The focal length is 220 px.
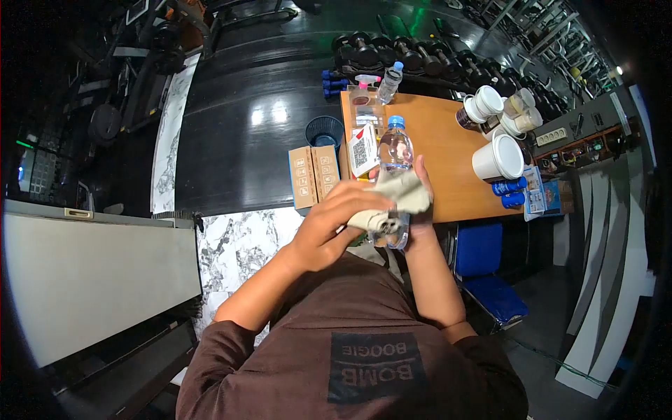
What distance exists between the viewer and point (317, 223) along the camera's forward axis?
0.849 ft

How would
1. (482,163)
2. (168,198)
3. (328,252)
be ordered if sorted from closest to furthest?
(328,252) < (482,163) < (168,198)

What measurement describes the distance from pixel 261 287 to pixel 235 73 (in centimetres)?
212.1

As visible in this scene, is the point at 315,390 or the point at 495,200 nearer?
the point at 315,390

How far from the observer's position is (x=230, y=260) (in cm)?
148.1

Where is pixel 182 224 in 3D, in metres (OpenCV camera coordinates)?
(-1.088, 0.030, 1.263)

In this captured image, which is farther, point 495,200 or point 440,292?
point 495,200

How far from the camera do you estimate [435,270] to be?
355mm

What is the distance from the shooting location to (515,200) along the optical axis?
0.748 m

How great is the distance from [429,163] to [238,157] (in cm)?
142.0

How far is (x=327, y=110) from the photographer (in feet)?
5.372

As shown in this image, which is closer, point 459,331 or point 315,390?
point 315,390

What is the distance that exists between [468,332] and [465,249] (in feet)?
3.114

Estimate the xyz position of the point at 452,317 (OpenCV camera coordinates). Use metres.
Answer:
(0.239, 0.194, 0.353)

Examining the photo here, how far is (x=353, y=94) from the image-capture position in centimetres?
73.0

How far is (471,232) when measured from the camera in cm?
111.0

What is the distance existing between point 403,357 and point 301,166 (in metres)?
1.112

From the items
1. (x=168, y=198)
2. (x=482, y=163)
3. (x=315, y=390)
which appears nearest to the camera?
(x=315, y=390)

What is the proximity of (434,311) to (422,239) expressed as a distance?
15.0cm

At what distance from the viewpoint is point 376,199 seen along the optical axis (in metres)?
0.274

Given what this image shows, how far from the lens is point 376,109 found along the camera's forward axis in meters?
0.797

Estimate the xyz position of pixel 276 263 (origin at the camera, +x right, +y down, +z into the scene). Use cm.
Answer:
(-8.7, 6.5, 31.6)

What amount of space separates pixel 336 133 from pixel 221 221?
3.607 ft
